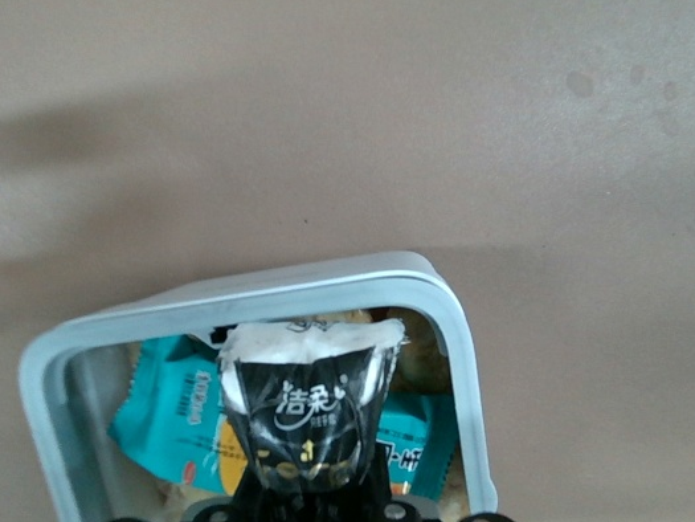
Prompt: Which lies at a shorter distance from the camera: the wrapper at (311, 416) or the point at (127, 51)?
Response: wrapper at (311, 416)

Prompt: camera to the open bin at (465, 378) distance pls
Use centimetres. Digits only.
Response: 15.3

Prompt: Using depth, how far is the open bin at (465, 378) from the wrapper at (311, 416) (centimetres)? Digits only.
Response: 5.5

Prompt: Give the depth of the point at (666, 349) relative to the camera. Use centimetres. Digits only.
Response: 25.9

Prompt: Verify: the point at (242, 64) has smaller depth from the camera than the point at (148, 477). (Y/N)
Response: N

